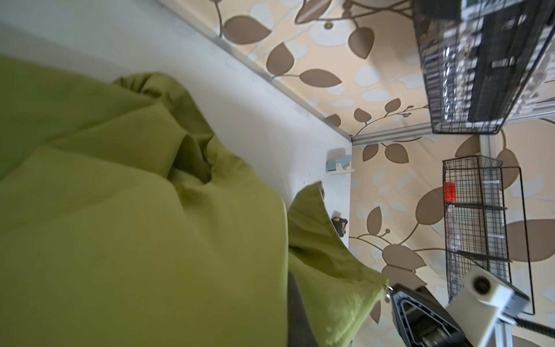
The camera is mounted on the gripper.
| range offset pixel <386, 159> behind pixel <297, 57> | 344 mm. |
| distance camera to pixel <403, 298> | 265 mm. |
| farther from viewpoint pixel <405, 228> vs pixel <469, 65> | Pixel <405, 228>. |
| pixel <403, 298> to pixel <405, 228> dist | 544 mm. |
| pixel <371, 130> distance from pixel <469, 65> | 595 mm. |
| closest between pixel <371, 130> and pixel <336, 12> | Pixel <336, 12>. |
